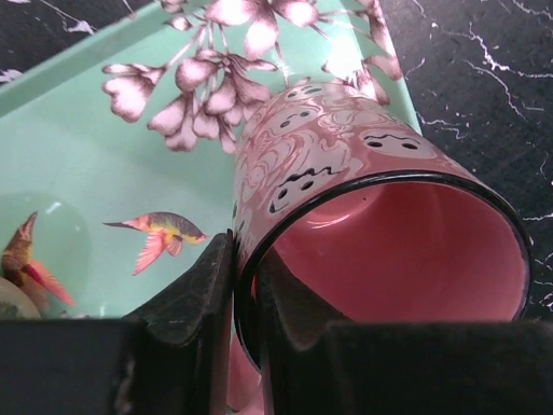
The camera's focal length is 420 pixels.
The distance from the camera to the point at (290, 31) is 20.0 centimeters.
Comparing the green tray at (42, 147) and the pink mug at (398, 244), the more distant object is the green tray.
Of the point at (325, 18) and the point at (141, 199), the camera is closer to the point at (325, 18).
